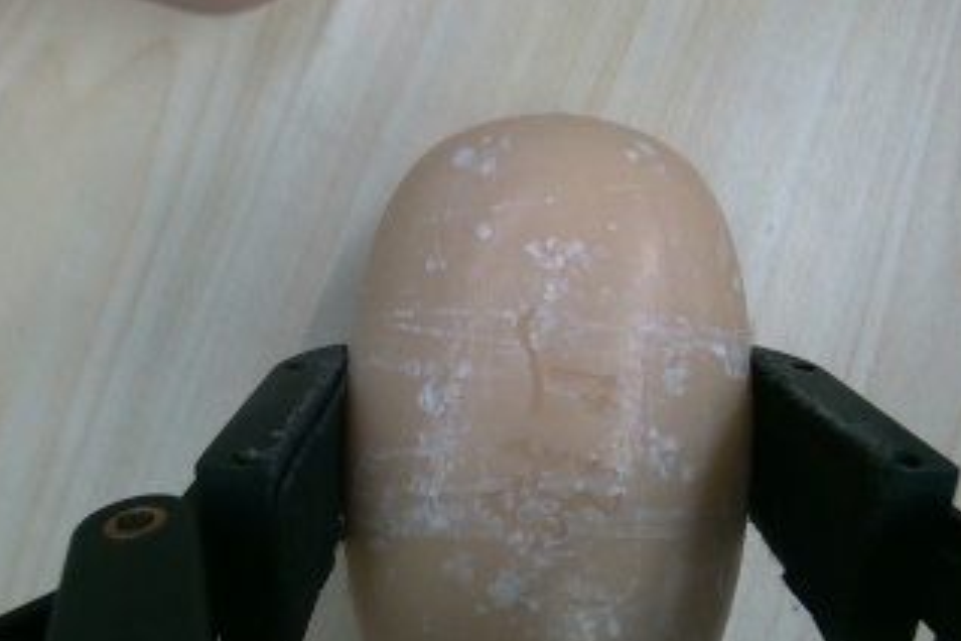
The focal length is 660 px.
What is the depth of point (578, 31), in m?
0.133
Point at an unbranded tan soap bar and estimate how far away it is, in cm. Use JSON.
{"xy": [548, 433], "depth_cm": 7.5}
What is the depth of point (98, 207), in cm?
12.9
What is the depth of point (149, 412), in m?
0.126
